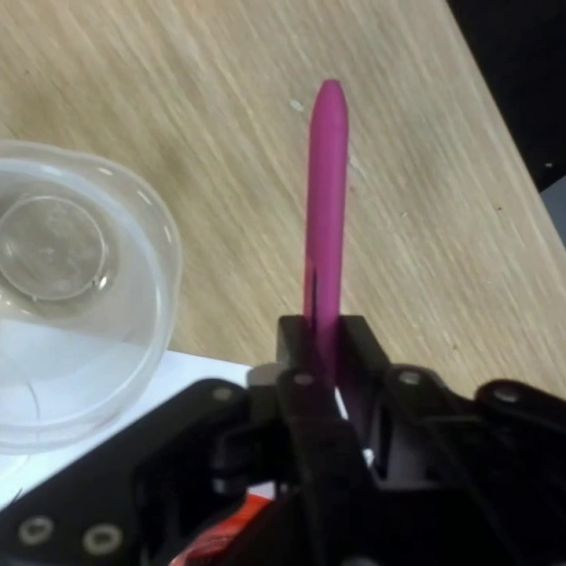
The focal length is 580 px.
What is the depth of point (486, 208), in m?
0.25
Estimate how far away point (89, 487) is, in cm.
9.1
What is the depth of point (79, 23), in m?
0.21
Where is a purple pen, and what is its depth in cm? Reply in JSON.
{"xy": [328, 173], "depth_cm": 14.9}
